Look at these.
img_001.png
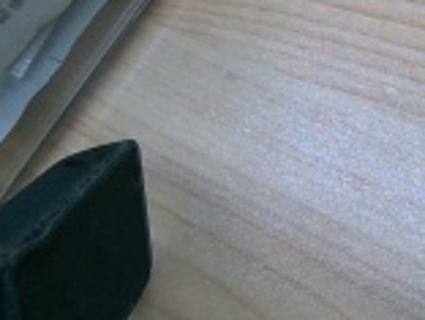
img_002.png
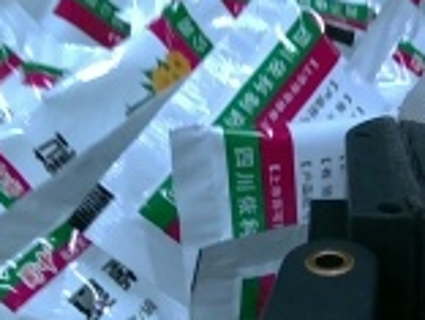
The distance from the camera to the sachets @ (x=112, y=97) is 5.5 in.
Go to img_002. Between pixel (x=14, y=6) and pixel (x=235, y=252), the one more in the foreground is pixel (x=235, y=252).
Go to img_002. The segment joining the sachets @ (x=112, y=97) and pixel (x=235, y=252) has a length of 1.9 in.
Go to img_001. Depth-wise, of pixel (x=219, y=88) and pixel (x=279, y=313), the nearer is pixel (x=279, y=313).
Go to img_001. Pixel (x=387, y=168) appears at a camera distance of 4.2 in.
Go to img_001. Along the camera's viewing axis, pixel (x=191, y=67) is 4.9 in out.
